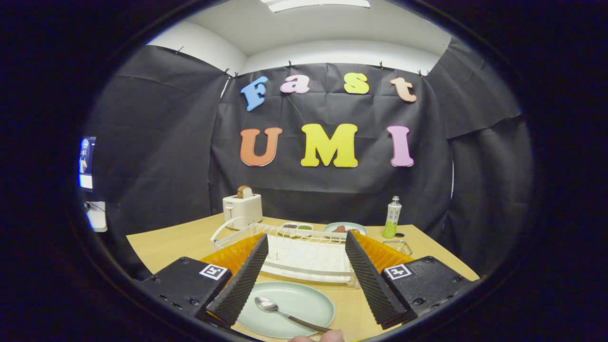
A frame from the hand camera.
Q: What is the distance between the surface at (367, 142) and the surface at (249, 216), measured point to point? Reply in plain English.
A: ~0.820 metres
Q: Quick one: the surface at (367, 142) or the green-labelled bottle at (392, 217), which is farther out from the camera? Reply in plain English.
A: The surface at (367, 142) is the farther one.
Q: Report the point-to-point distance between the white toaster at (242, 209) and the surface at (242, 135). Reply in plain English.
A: About 0.669 metres.
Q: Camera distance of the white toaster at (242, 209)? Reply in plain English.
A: Roughly 0.610 metres.
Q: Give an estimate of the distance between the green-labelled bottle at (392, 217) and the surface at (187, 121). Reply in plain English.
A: About 1.375 metres, straight-line.
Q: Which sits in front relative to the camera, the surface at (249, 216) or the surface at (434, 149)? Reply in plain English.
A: Pretty sure it's the surface at (249, 216).
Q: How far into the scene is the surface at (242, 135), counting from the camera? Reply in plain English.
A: I'd estimate 1.005 metres.
